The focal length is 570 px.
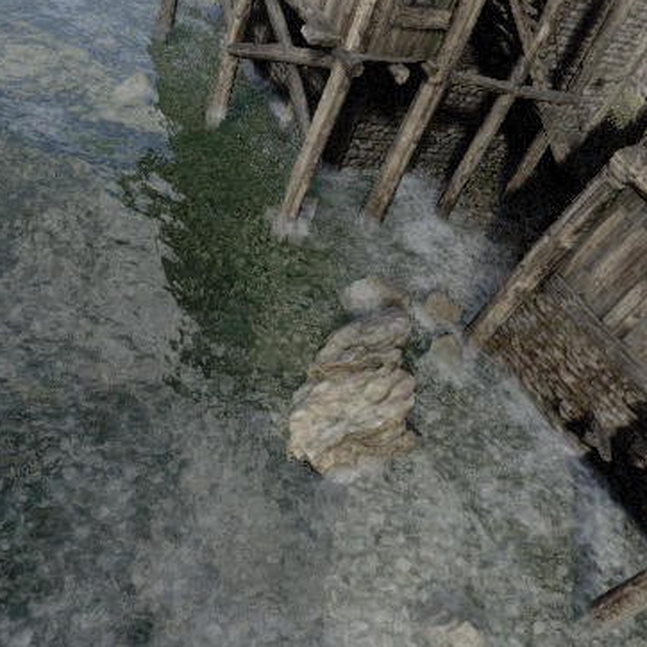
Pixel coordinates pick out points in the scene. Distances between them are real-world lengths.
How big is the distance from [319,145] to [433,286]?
4240 millimetres

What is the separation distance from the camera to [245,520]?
29.1 ft

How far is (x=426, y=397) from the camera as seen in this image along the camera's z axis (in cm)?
1124

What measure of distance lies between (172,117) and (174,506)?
36.4 feet

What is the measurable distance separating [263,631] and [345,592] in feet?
4.16

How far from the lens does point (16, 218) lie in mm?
11892

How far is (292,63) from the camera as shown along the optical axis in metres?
12.4

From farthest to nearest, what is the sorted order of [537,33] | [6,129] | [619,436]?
1. [6,129]
2. [537,33]
3. [619,436]

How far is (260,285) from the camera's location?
40.7 ft

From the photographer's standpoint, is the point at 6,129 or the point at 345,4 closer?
the point at 345,4

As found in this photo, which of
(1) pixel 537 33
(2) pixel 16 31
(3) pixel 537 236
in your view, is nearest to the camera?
(1) pixel 537 33

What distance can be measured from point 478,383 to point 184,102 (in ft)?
37.4

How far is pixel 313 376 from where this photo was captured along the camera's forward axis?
31.4ft

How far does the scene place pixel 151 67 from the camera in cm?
1741

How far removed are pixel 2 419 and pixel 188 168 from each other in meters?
7.71

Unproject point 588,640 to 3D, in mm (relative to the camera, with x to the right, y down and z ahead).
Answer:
(4184, 4965, 8667)

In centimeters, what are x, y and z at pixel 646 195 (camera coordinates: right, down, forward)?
(524, -207, 862)

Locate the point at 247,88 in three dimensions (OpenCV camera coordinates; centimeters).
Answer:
(-227, -737, 1808)

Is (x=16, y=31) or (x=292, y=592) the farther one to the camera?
(x=16, y=31)

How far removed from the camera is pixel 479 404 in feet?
37.4

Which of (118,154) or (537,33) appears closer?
(537,33)

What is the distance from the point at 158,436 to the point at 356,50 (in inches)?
303

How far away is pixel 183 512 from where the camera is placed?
8699 millimetres
